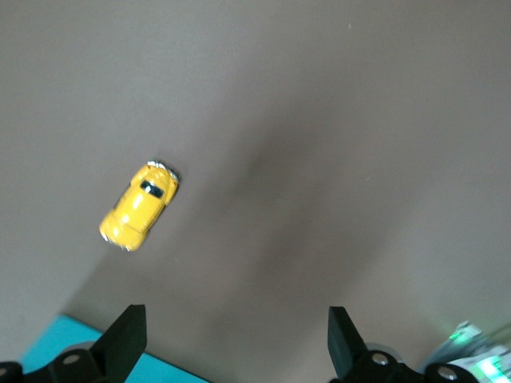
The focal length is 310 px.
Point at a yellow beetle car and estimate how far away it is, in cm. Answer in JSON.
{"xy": [124, 227], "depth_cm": 34.2}
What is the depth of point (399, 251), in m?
0.445
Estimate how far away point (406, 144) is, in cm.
39.5
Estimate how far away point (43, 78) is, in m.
0.310
